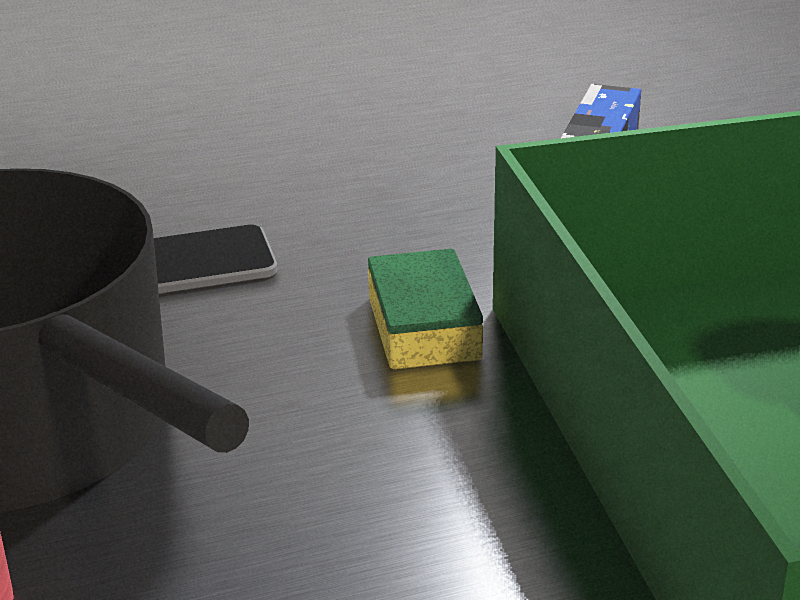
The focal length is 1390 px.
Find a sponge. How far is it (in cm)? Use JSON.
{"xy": [424, 309], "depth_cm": 87.5}
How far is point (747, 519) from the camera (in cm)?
57.2
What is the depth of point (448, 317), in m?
0.866
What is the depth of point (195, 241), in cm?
100.9
